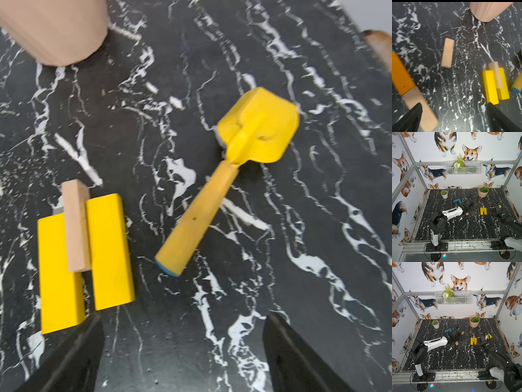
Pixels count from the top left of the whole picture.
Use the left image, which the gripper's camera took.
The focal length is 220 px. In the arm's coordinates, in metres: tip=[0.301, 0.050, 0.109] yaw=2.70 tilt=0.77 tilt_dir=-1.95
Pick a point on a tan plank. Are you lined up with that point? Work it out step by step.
Tan plank: pixel (76, 228)
Spot straight below the gripper: (193, 297)
Offset right in the picture ≈ -0.100 m
Offset up in the picture ≈ 0.055 m
Picture right, in the arm's axes = (cos(yaw), sin(yaw)) = (cos(2.70), sin(2.70)) = (-0.904, 0.427)
Picture up, in the arm's axes = (-sin(yaw), cos(yaw)) = (-0.427, -0.904)
Move = offset right × picture right + offset up × picture up = -0.100 × (-0.904, 0.427) + 0.055 × (-0.427, -0.904) = (0.067, -0.092) m
New position = tip + move = (0.301, 0.050) + (0.067, -0.092) = (0.368, -0.042) m
Distance to move = √(0.067² + (-0.092)²) = 0.114 m
Lined up (within 0.02 m)? 0.114 ≥ 0.02, so no
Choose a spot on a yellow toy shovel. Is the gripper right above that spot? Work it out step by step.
Yellow toy shovel: pixel (219, 189)
Spot straight below the gripper: (193, 297)
Offset right in the picture ≈ 0.024 m
Offset up in the picture ≈ 0.083 m
Picture right, in the arm's axes = (cos(yaw), sin(yaw)) = (cos(2.70), sin(2.70)) = (-0.904, 0.427)
Picture up, in the arm's axes = (-sin(yaw), cos(yaw)) = (-0.427, -0.904)
Move = offset right × picture right + offset up × picture up = 0.024 × (-0.904, 0.427) + 0.083 × (-0.427, -0.904) = (-0.057, -0.065) m
New position = tip + move = (0.301, 0.050) + (-0.057, -0.065) = (0.244, -0.015) m
Distance to move = √((-0.057)² + (-0.065)²) = 0.086 m
Lined up (within 0.02 m)? 0.086 ≥ 0.02, so no
